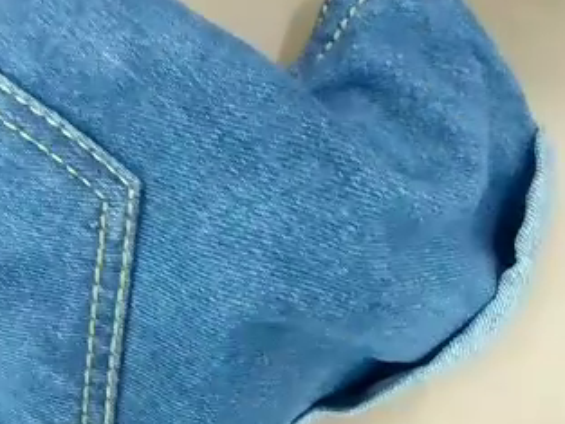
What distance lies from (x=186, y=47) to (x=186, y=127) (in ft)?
0.053

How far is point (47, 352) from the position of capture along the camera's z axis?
0.470ft

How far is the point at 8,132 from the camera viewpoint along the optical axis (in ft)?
0.426

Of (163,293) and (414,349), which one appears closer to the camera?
(163,293)

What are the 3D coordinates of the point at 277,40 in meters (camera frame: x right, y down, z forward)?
(-0.001, -0.052, 0.192)

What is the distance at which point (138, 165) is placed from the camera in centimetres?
13.1

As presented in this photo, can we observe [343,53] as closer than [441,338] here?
Yes

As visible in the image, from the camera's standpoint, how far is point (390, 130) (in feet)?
0.449

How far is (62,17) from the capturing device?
125mm

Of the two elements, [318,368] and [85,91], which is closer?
[85,91]

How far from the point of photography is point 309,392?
0.167 meters

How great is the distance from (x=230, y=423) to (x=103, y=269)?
49 millimetres

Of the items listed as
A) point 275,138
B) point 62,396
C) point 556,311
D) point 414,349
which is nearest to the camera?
point 275,138

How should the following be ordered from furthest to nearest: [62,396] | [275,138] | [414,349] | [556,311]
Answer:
[556,311] > [414,349] > [62,396] > [275,138]

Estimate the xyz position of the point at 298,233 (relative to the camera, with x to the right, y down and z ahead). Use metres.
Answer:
(0.003, 0.004, 0.128)

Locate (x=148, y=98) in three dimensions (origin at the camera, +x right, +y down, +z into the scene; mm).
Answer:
(-26, -23, 128)

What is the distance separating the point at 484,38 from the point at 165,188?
0.086 meters

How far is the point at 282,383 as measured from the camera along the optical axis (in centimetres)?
15.1

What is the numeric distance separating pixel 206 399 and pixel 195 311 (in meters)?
0.024

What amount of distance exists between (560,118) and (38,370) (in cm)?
17.9

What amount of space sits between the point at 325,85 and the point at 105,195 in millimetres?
54

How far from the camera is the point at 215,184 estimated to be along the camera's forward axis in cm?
12.9

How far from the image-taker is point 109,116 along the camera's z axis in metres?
0.129
